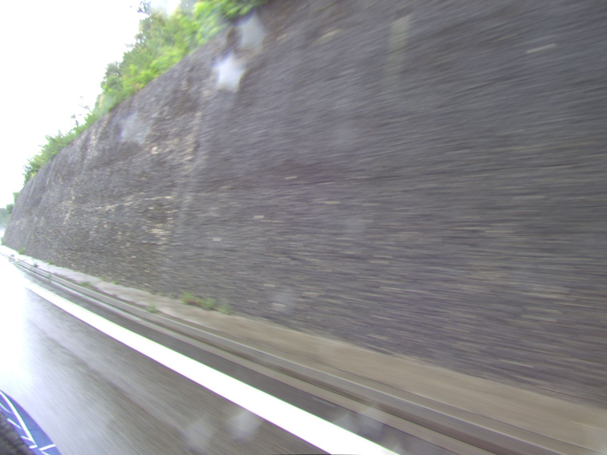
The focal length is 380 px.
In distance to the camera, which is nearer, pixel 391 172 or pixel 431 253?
pixel 431 253

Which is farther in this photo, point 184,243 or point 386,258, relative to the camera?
point 184,243

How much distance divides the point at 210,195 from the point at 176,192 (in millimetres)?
1609

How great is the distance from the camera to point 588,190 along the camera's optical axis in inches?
124

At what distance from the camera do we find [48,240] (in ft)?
58.9

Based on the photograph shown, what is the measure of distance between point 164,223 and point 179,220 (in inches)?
28.9

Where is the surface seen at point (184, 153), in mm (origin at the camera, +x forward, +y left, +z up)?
(9186, 2849, 1726)

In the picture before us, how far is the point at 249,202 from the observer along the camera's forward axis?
21.5 ft

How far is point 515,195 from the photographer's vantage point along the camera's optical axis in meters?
3.51

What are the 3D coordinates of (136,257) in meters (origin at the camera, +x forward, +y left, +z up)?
(9.45, 4.09, -0.72)

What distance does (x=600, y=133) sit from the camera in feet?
10.3

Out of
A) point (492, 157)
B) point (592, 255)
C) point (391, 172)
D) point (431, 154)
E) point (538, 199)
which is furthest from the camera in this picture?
point (391, 172)

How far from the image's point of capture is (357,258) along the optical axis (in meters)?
4.61

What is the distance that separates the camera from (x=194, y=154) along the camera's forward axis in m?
8.52

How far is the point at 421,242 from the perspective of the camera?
4066mm

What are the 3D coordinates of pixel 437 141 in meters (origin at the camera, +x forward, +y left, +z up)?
(4.19, -1.51, 0.94)

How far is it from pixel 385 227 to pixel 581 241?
193cm

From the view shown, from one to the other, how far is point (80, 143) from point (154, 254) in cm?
1377

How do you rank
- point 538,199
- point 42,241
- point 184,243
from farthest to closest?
1. point 42,241
2. point 184,243
3. point 538,199

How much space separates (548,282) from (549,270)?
12 centimetres

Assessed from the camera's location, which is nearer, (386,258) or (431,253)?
(431,253)

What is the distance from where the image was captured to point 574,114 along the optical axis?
3.32 m

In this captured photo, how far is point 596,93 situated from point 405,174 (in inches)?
74.4
